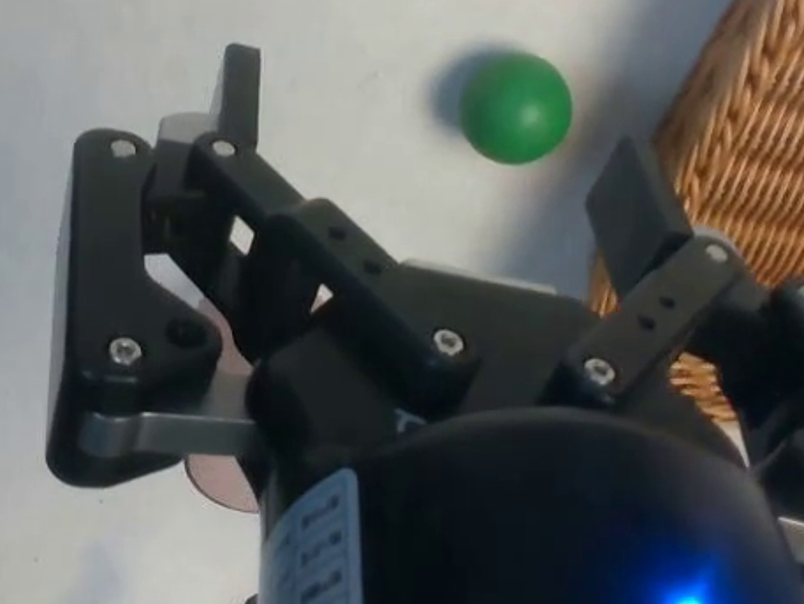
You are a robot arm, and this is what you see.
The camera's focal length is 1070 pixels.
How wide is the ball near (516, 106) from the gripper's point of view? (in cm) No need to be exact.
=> 4 cm
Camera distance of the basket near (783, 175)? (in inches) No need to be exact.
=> 18 in
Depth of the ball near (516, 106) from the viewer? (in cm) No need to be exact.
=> 41 cm
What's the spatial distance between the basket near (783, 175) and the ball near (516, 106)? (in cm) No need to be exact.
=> 14 cm
